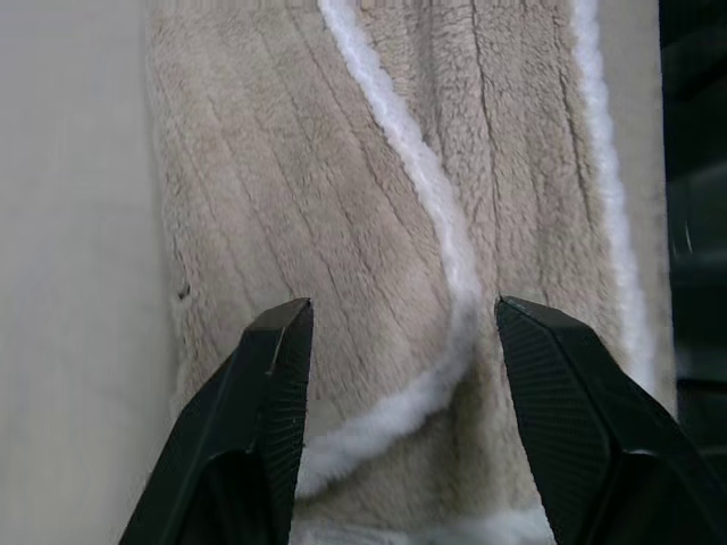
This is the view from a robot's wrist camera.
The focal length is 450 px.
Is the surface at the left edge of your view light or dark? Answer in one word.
Light
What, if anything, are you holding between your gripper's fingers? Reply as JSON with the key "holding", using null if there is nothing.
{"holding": null}
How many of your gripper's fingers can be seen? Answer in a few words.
Two fingers
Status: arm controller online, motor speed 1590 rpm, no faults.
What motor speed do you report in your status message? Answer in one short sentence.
The motor speed is 1590 rpm.
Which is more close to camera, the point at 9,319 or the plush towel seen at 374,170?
the plush towel seen at 374,170
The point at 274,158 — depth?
approx. 5 in
